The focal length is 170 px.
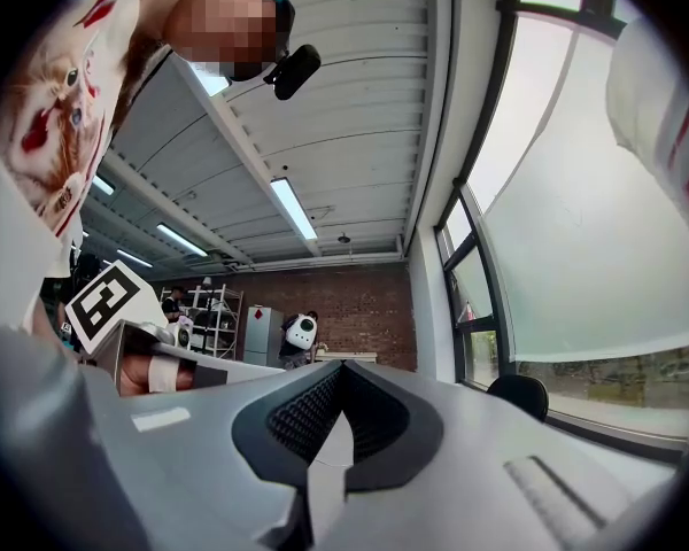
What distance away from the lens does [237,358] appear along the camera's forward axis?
3.283 m

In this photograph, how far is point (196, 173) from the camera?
1.621 metres

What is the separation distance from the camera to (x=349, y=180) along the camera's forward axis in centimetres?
197.0

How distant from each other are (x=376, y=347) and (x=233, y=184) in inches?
132.60

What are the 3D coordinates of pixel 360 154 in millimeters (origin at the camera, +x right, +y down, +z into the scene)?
(161, -1282, 1625)

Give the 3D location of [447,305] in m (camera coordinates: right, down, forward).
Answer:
(1.297, 0.380, 1.983)

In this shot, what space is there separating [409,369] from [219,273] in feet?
16.549

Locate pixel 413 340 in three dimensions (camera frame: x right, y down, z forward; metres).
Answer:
(1.246, 1.163, 2.875)

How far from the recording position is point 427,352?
7.001ft

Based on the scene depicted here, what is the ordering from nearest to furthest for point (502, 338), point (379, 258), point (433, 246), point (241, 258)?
1. point (502, 338)
2. point (433, 246)
3. point (379, 258)
4. point (241, 258)

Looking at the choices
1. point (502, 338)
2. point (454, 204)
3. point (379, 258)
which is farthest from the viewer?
point (379, 258)

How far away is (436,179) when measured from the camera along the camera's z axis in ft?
5.120

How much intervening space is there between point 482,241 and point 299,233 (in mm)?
2301

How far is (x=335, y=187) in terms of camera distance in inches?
81.82

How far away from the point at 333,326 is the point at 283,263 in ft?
5.310

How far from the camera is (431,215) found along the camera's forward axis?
2107mm

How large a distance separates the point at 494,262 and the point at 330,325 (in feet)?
9.128

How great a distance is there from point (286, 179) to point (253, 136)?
1.903ft

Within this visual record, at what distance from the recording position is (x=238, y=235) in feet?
9.965

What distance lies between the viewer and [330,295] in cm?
343.5

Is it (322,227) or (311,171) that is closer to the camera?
(311,171)

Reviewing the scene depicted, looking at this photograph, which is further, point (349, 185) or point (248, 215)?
point (248, 215)

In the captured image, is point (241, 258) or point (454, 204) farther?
point (241, 258)
